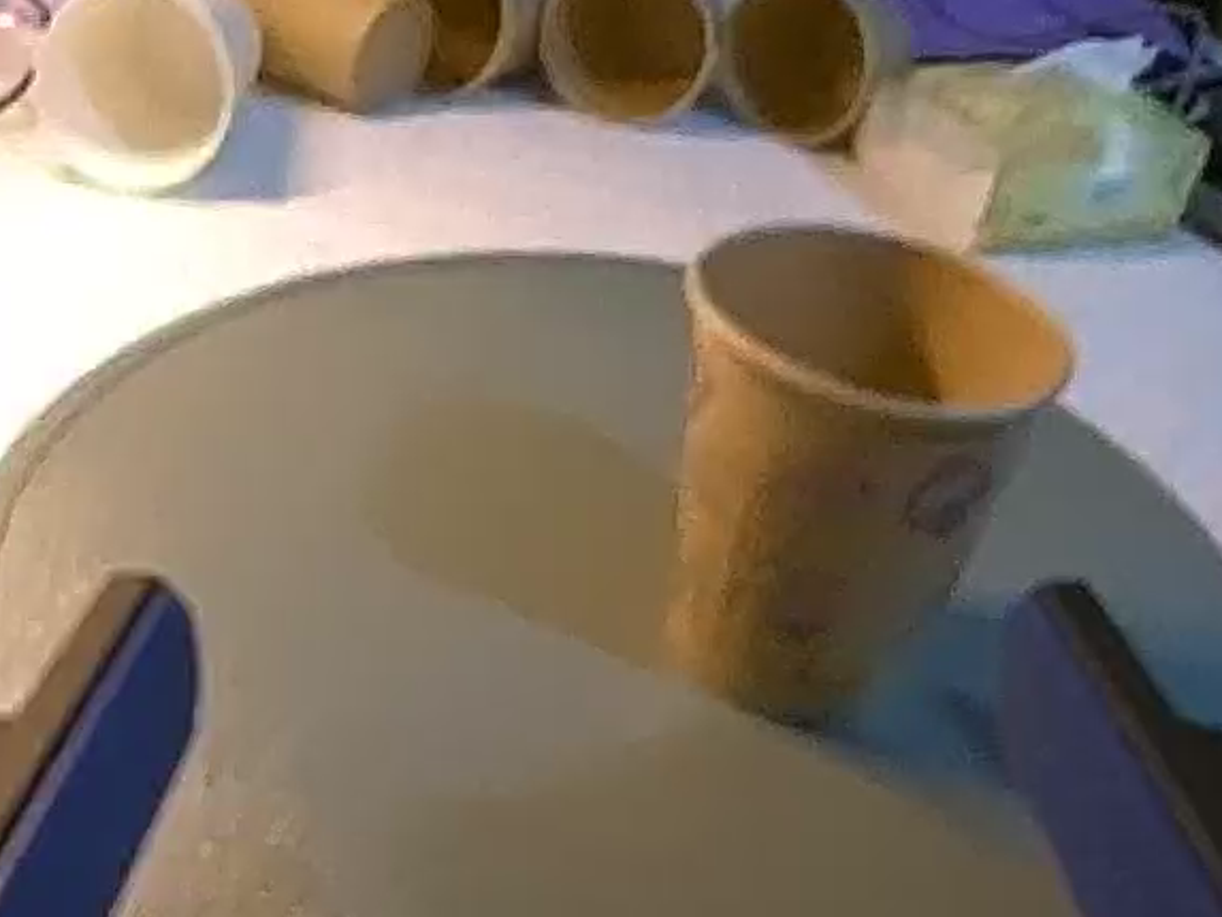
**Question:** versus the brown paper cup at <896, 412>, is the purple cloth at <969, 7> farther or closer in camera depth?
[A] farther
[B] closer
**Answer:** A

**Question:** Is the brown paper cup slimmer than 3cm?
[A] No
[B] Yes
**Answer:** A

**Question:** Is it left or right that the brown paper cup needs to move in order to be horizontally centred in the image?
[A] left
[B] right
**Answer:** A

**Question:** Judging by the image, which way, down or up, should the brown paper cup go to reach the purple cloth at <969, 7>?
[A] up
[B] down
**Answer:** A

